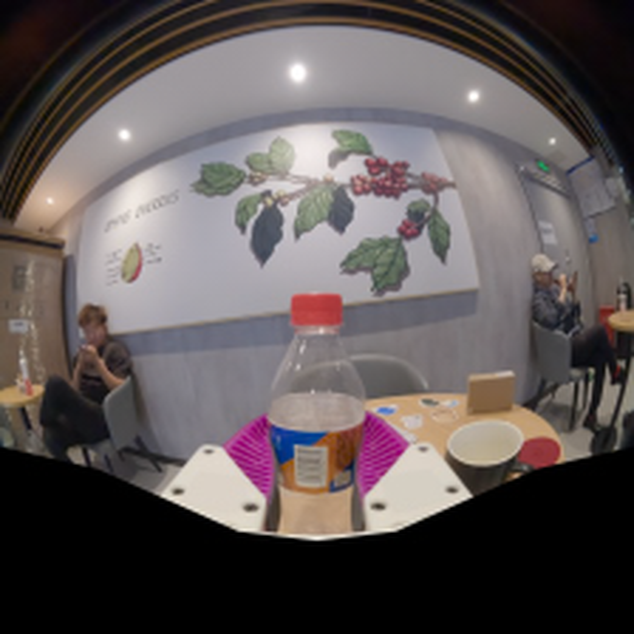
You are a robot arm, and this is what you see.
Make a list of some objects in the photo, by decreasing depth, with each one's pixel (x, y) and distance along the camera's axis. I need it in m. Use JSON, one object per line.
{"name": "coffee plant wall poster", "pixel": [275, 202], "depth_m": 1.291}
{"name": "gray chair", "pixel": [383, 375], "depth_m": 1.128}
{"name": "sticker", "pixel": [411, 423], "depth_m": 0.433}
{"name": "brown cardboard box", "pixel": [488, 392], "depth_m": 0.380}

